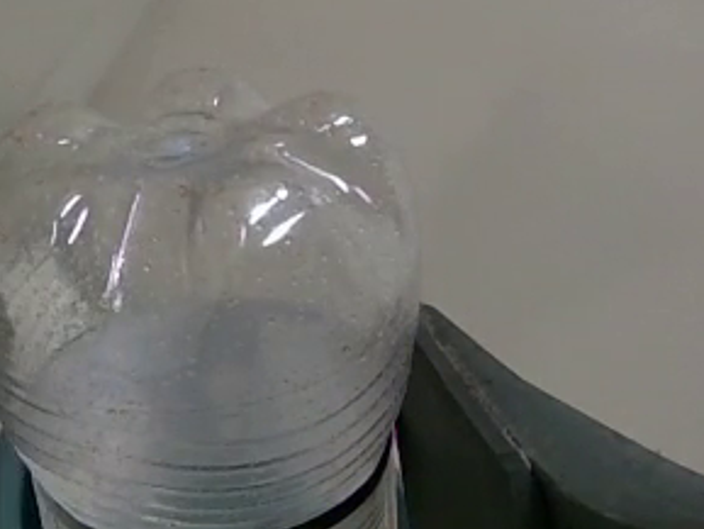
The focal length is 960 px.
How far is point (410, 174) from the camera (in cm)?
67.0
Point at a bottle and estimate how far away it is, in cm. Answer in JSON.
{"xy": [191, 301], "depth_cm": 10.3}
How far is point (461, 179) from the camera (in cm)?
65.3
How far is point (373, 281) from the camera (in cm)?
11.3
